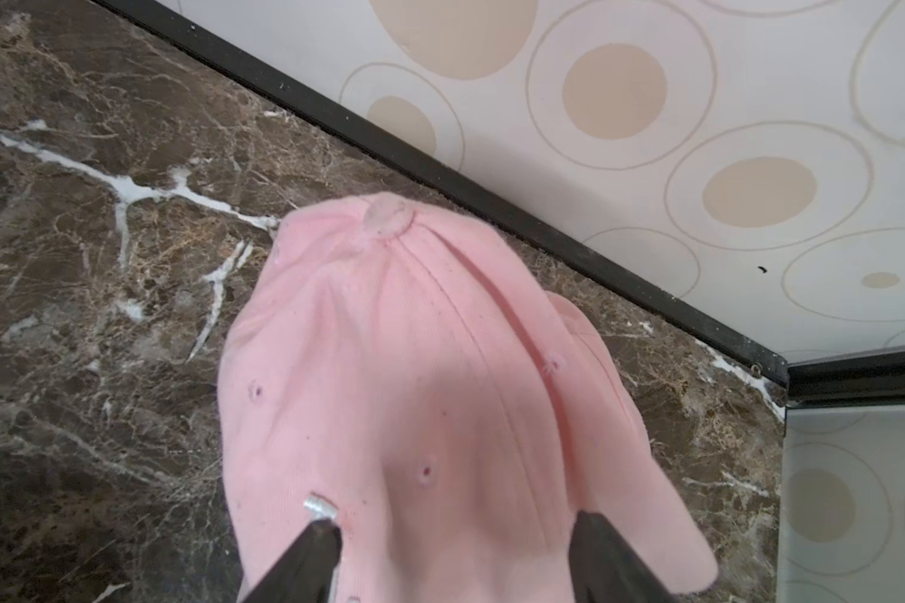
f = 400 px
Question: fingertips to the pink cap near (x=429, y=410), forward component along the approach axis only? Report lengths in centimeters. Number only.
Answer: 2.4

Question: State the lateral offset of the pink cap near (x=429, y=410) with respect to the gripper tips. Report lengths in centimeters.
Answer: 0.8 left

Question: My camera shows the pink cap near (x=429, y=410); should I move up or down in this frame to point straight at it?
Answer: up

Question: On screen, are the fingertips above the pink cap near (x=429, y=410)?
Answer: no

